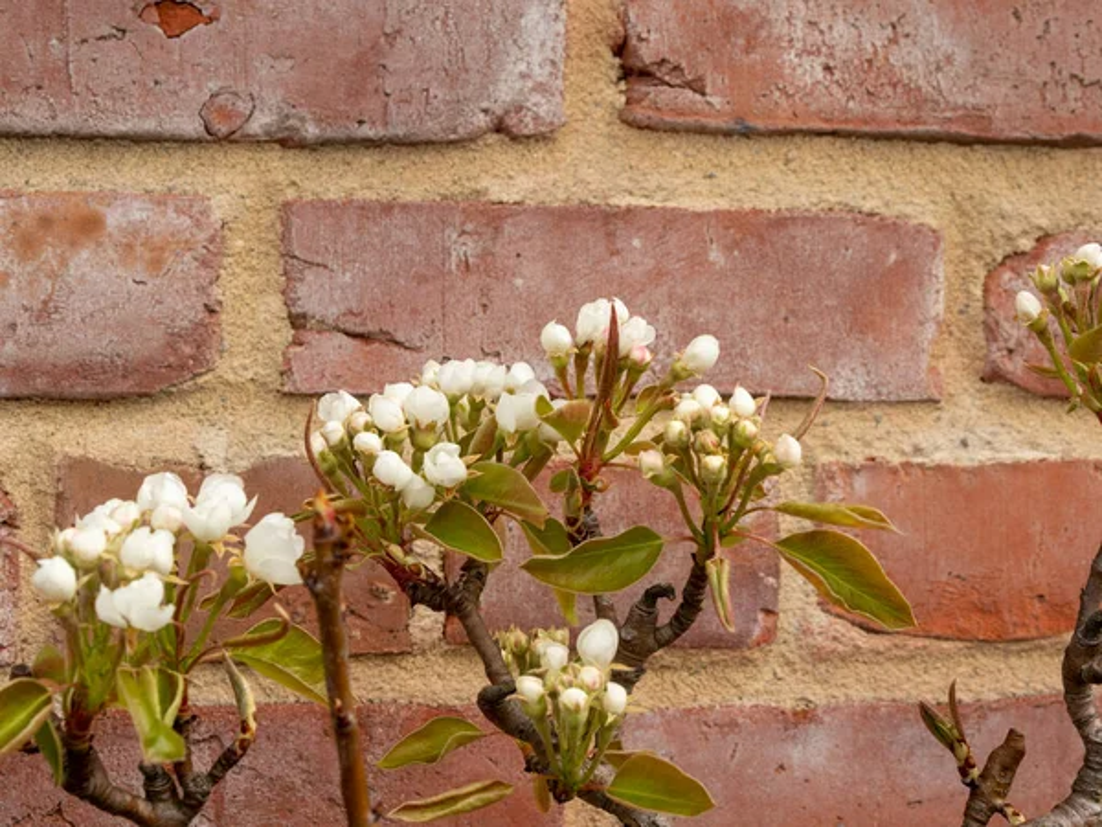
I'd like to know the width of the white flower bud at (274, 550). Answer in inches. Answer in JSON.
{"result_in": 0.7}
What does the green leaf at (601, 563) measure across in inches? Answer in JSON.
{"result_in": 0.6}
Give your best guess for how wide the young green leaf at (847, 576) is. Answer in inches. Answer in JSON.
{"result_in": 0.7}
